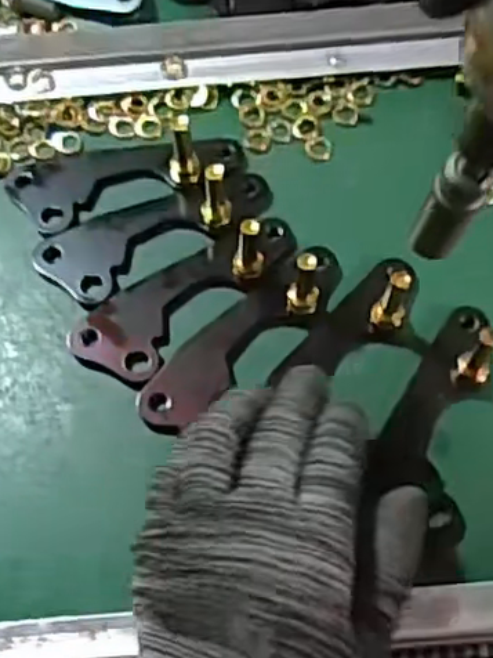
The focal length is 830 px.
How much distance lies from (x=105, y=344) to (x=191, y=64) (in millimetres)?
156

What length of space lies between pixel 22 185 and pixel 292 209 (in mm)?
128

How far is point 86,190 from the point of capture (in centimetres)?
39.9

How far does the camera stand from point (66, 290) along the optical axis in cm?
37.6

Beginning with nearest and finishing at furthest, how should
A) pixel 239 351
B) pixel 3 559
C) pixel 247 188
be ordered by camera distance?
1. pixel 3 559
2. pixel 239 351
3. pixel 247 188

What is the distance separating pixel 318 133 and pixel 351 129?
0.016 m

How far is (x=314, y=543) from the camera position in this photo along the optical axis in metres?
0.264

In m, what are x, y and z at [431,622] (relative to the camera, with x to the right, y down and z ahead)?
(0.071, 0.112, 0.311)

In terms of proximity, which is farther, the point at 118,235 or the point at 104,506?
the point at 118,235

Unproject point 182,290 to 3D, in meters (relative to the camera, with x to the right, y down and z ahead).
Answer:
(-0.029, -0.017, 0.373)

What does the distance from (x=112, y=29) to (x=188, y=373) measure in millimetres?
191

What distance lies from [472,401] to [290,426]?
0.097m

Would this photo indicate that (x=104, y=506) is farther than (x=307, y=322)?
No

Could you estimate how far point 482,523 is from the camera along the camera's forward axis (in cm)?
33.8

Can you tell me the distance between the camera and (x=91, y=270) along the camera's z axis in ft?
1.243

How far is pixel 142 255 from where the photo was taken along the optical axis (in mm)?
382

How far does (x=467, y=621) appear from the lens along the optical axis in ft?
1.024

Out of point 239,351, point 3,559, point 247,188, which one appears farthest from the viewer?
point 247,188

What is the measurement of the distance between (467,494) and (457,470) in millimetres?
10

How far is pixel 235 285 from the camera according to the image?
378 millimetres

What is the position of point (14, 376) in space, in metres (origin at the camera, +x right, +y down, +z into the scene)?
(-0.102, 0.021, 0.359)

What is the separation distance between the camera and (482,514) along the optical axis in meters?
0.339

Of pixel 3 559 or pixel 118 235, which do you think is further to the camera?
pixel 118 235
